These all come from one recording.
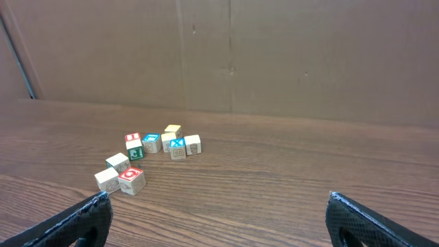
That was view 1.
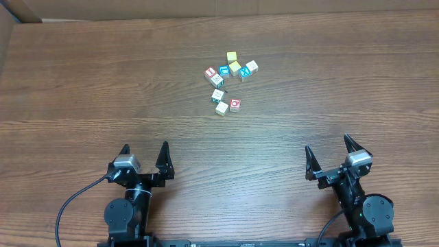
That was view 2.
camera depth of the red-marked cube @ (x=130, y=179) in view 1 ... 355 mm
